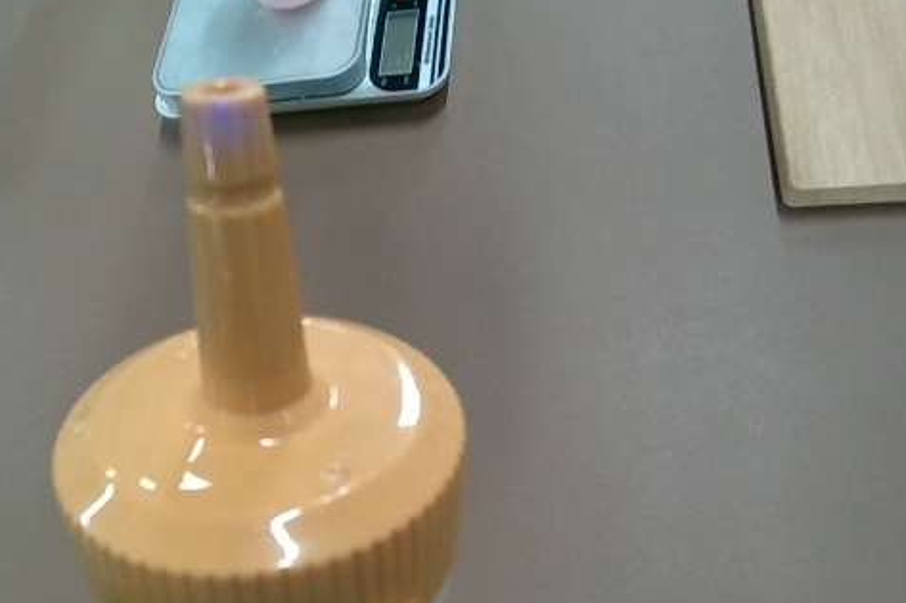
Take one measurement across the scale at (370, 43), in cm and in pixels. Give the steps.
Actual size ≈ 19.7 cm
Edges: (166, 30), (454, 4)
Size in the image = sqrt((454 - 166)^2 + (30 - 4)^2) = 289 px
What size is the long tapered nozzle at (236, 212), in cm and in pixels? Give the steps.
Actual size ≈ 3.5 cm
Edges: (221, 81), (260, 412)
Size in the image = sqrt((260 - 221)^2 + (412 - 81)^2) = 333 px
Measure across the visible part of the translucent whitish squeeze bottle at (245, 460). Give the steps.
Actual size ≈ 4.6 cm
Edges: (56, 446), (459, 476)
Size in the image = sqrt((459 - 56)^2 + (476 - 446)^2) = 404 px
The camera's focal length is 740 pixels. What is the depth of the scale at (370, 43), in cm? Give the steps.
Distance = focal length * actual size / size in the image = 740 * 19.7 / 289 = 50.4 cm
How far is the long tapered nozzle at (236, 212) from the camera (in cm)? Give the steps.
Distance = focal length * actual size / size in the image = 740 * 3.5 / 333 = 7.8 cm
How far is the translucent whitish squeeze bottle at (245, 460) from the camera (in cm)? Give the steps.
Distance = focal length * actual size / size in the image = 740 * 4.6 / 404 = 8.4 cm
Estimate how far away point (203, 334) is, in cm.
8.2
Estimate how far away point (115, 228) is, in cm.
50.1
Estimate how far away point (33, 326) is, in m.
0.485
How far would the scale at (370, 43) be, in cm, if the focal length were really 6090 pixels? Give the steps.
Distance = focal length * actual size / size in the image = 6090 * 19.7 / 289 = 415.1 cm
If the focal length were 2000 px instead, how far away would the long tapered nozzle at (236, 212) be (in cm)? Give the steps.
Distance = focal length * actual size / size in the image = 2000 * 3.5 / 333 = 21.0 cm
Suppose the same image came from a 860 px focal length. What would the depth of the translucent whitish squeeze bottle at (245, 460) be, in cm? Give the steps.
Distance = focal length * actual size / size in the image = 860 * 4.6 / 404 = 9.8 cm
